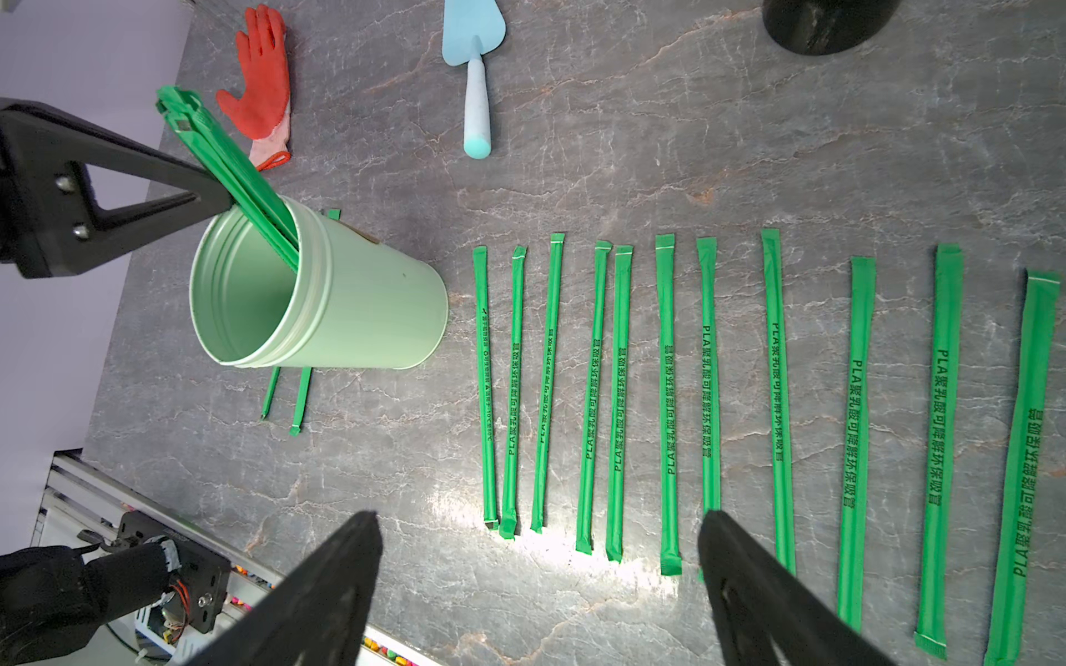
the mint-green cup near (x=357, y=311), width
Round it.
approximately 4 inches

Quick one: depth of the red glove near (x=257, y=112)? Round it.
approximately 19 inches

If I'm looking through this camera, how far away is the mint-green cup near (x=357, y=311)? Round it.
approximately 11 inches

